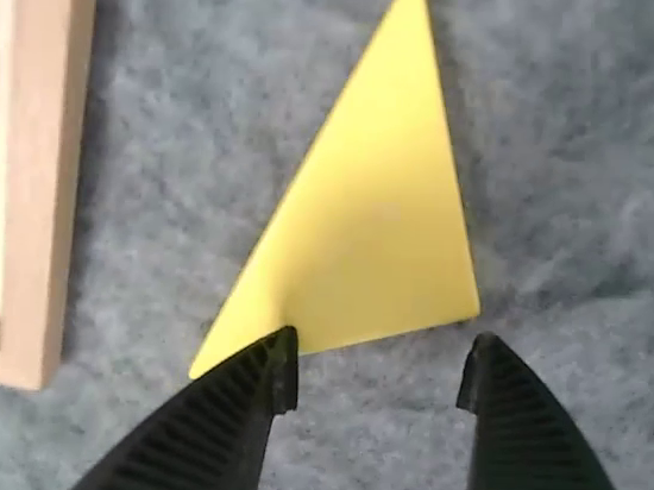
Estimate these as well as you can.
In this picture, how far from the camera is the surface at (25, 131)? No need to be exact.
10 centimetres.
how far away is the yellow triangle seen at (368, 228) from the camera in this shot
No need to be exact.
11 centimetres.
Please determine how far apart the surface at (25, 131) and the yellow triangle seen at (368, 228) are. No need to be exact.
7 centimetres.
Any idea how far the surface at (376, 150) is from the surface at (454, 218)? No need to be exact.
2 centimetres.
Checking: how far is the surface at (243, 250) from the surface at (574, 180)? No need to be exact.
7 centimetres.
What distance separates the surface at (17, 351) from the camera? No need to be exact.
12 centimetres.
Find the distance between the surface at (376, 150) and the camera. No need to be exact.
11 centimetres.
